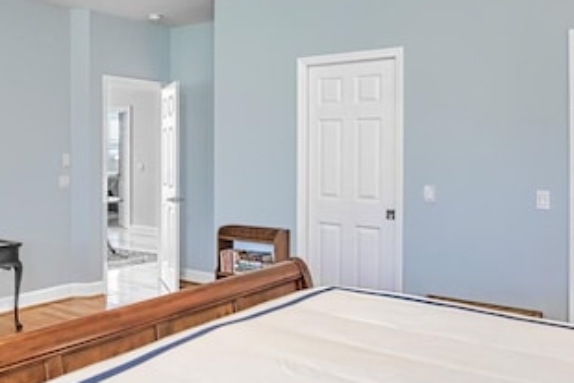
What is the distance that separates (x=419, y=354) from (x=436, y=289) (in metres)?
2.39

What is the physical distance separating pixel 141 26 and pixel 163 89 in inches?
25.9

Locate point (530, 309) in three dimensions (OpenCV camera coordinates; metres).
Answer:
(1.44, 0.71, 4.02)

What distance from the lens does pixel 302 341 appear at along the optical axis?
2073 millimetres

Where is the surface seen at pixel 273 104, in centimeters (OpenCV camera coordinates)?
(-12, -69, 491)

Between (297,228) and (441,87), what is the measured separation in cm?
148

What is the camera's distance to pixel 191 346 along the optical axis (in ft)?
6.36

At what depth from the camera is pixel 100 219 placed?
5537 mm

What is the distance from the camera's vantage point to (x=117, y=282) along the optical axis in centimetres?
624

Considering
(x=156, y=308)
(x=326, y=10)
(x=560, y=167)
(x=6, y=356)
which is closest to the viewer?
(x=6, y=356)

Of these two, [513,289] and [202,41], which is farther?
[202,41]

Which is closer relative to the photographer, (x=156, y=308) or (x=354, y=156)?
(x=156, y=308)

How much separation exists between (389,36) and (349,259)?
5.36 ft

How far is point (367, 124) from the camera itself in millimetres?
4590

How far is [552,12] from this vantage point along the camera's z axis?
389 centimetres

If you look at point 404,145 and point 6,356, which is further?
point 404,145

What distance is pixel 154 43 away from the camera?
605 cm

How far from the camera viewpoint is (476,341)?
2.19 metres

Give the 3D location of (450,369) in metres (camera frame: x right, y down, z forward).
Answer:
(0.46, 0.51, 1.89)

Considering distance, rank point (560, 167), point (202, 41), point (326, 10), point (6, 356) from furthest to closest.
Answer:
1. point (202, 41)
2. point (326, 10)
3. point (560, 167)
4. point (6, 356)

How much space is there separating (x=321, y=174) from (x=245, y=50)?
1.20 metres

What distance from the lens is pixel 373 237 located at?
181 inches

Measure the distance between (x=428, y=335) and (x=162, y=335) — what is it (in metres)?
0.92
